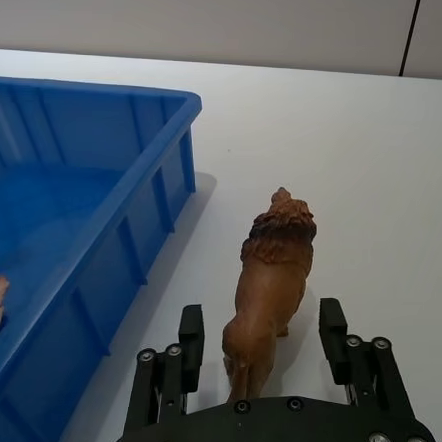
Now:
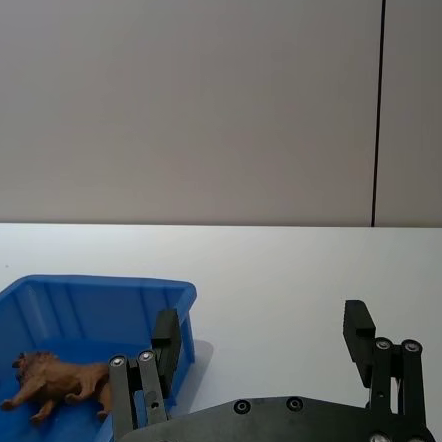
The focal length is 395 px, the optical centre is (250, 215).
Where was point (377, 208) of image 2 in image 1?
[408, 57]
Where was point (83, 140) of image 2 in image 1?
out of view
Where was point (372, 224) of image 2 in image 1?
[400, 73]
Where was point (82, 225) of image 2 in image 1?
[60, 57]
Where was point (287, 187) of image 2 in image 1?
[307, 19]
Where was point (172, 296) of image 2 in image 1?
[171, 107]
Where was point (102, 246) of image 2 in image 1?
[84, 78]
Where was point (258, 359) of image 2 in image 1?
[270, 193]
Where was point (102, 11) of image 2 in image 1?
out of view
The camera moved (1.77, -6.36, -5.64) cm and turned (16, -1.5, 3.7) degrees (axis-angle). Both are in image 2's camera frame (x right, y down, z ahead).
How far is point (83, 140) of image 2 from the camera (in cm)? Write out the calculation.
Match in image 1: out of view, so can't triangulate
Depth by eye ≈ 61.6 cm
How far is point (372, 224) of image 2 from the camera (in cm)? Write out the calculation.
Match in image 1: (400, 73)
Lens distortion: small
Corrected for the turn = (400, 73) rotated by (-16, 1.5, -3.7) degrees = (397, 179)
Parallax in y = 179 - 224 = -45 px
Pixels from centre = 179 - 215 = -36 px
Depth = (focal length * move down - pixels from centre * move ahead) / parallax = (395 * (-6.36) - (-36) * (-5.64)) / (-45) = (-2512.2 - 203.04) / (-45) = -2715.24 / (-45) = 60.3 cm
